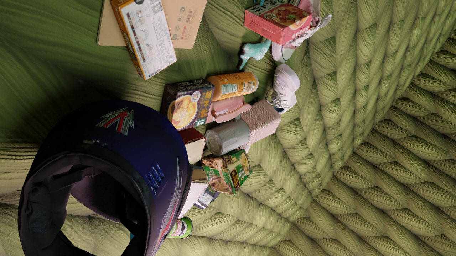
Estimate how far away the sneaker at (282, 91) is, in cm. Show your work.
Opposite edges: (288, 66), (280, 114)
True size across the line of sight ≈ 14.8 cm
Apparent size = √((288 − 280)² + (114 − 66)²) = 49 px
Focal length ≈ 330 px
Depth = focal length × true size ÷ apparent size = 330 × 14.8 ÷ 49 = 99.7 cm
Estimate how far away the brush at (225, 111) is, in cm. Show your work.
Opposite edges: (207, 116), (251, 106)
True size across the line of sight ≈ 11.5 cm
Apparent size = √((251 − 207)² + (116 − 106)²) = 45 px
Depth = focal length × true size ÷ apparent size = 330 × 11.5 ÷ 45 = 84.3 cm
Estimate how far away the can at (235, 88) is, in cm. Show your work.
Opposite edges: (214, 88), (258, 80)
True size across the line of sight ≈ 11.1 cm
Apparent size = √((258 − 214)² + (88 − 80)²) = 45 px
Depth = focal length × true size ÷ apparent size = 330 × 11.1 ÷ 45 = 81.4 cm
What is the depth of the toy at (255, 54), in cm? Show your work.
Opposite edges: (238, 68), (271, 41)
True size across the line of sight ≈ 10.7 cm
Apparent size = √((271 − 238)² + (68 − 41)²) = 43 px
Depth = focal length × true size ÷ apparent size = 330 × 10.7 ÷ 43 = 82.1 cm
